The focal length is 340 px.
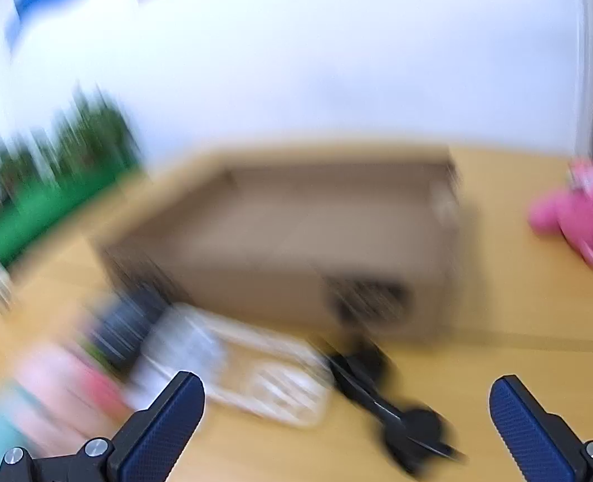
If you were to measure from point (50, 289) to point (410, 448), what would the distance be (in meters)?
0.514

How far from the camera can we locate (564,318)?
23.5 centimetres

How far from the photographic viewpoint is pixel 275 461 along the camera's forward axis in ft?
0.608

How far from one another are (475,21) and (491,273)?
0.809 meters

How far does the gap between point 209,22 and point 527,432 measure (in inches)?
52.46

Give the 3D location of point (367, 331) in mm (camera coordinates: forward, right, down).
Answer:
(264, 57, 73)

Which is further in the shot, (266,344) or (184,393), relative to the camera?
(266,344)

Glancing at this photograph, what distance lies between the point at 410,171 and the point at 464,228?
0.143 m

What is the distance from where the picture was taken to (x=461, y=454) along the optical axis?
163 millimetres

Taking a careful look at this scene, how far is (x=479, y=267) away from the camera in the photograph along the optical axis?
320mm

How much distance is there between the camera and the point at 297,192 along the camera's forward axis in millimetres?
544

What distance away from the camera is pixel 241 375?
251 mm

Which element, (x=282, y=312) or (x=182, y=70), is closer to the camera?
(x=282, y=312)

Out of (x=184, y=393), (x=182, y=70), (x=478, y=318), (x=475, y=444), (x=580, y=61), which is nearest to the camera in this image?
(x=184, y=393)

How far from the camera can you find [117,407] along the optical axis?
0.763 feet

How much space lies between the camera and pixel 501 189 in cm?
48.1

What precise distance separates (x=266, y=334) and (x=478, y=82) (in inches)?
35.71

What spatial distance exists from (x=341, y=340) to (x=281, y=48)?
1013 millimetres

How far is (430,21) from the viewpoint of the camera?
2.511 feet

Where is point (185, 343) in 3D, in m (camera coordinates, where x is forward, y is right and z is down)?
(0.276, -0.097, 0.086)

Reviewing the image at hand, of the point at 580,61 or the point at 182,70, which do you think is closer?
the point at 580,61

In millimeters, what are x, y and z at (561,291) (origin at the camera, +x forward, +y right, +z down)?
(264, 262, 45)

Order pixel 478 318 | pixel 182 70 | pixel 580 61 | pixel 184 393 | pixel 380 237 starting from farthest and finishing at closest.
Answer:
pixel 182 70 > pixel 580 61 > pixel 380 237 > pixel 478 318 > pixel 184 393
